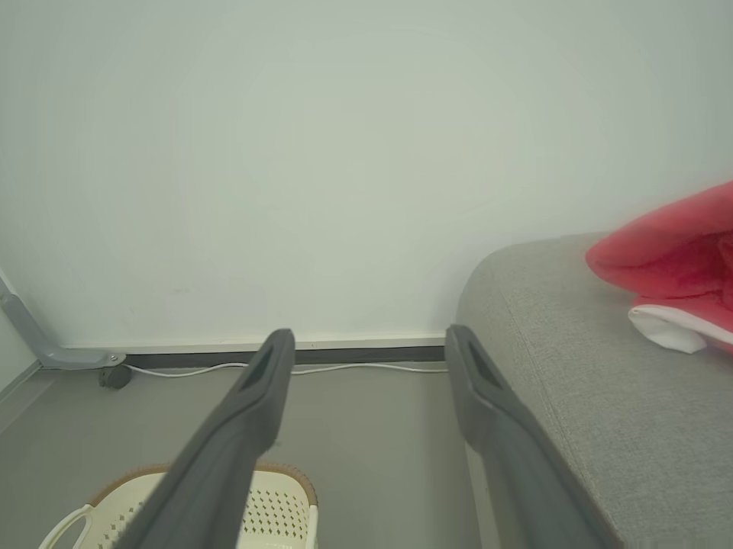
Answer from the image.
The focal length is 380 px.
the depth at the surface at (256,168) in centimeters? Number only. 67.0
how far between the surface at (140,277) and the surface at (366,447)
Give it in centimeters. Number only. 59.4
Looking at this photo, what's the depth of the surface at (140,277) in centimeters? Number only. 79.9
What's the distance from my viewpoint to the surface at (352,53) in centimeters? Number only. 57.8
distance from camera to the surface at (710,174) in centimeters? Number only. 62.1
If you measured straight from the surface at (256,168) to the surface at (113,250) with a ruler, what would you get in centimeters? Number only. 37.2
